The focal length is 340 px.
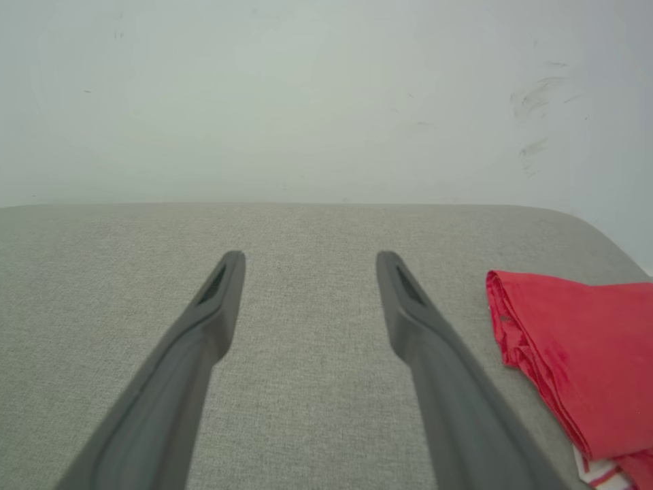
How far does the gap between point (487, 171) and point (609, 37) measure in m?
0.272

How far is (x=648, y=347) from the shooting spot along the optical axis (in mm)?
246

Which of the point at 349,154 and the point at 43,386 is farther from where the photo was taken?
the point at 349,154

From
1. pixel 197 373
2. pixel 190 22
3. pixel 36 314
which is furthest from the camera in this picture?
pixel 190 22

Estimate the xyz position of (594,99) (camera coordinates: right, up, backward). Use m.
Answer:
(0.466, 0.254, -0.581)

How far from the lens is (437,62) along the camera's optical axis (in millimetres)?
570

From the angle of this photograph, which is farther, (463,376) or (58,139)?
(58,139)

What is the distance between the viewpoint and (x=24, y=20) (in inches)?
22.02

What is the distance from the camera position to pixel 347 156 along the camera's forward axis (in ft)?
2.197

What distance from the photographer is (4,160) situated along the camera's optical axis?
2.382ft

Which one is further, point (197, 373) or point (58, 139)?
point (58, 139)

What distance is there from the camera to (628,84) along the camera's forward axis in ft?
1.845

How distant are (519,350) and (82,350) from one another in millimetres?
367

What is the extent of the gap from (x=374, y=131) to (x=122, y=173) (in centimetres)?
56.5

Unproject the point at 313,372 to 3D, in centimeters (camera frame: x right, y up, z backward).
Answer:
(-1.1, -10.1, -26.2)

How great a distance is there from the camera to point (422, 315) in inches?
3.23

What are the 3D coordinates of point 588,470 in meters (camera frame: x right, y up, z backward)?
(0.165, -0.143, -0.210)

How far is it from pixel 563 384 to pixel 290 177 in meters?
0.582

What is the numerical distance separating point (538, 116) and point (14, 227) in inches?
35.81

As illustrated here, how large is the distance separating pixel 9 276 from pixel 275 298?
335mm

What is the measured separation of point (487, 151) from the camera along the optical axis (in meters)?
0.647

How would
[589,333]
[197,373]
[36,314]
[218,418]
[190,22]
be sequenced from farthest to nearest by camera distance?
[190,22] → [36,314] → [589,333] → [218,418] → [197,373]

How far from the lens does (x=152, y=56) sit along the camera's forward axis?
0.587 meters
